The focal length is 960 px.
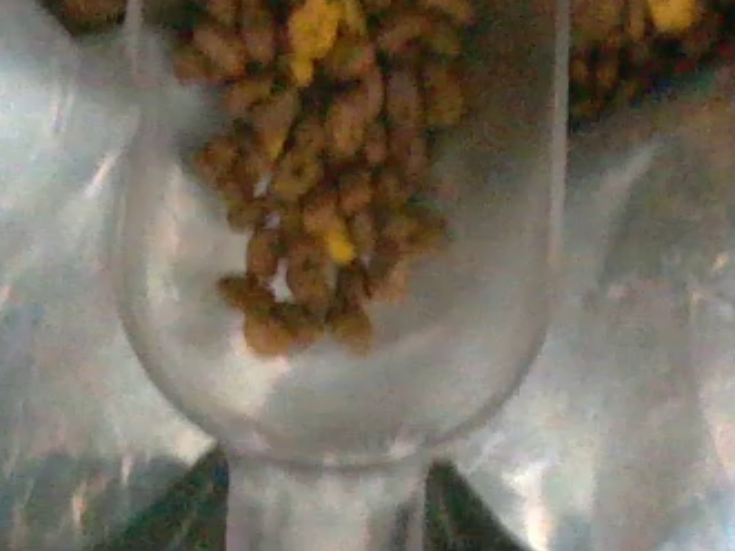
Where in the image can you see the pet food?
[320,114]

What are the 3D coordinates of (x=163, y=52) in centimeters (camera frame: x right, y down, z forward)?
(-2.7, -2.9, 12.8)

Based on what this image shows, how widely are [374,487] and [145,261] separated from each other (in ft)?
0.139

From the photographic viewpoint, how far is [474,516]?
0.107 meters

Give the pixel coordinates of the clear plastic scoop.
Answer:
[336,361]

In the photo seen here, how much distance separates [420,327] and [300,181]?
2.6cm

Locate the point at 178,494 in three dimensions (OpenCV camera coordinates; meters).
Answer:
(-0.024, 0.027, 0.117)

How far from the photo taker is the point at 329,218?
128mm

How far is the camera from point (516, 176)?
13.6 centimetres

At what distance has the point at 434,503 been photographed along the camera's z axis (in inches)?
4.50

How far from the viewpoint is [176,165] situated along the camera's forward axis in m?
0.128

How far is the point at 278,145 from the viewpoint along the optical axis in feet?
0.422

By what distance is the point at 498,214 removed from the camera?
135mm

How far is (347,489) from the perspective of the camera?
0.124 meters

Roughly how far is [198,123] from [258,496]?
0.165 ft

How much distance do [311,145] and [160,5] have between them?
27mm
